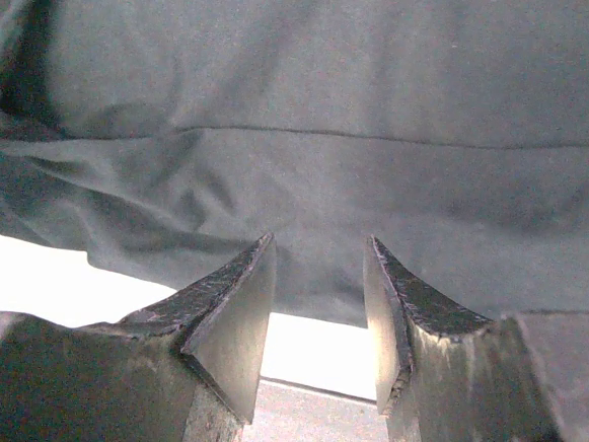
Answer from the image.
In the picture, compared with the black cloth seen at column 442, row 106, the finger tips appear lower.
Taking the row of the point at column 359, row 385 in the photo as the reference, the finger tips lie above it.
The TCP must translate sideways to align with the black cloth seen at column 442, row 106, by 5.6 cm right.
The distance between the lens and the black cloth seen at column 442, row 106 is 18.5 cm.
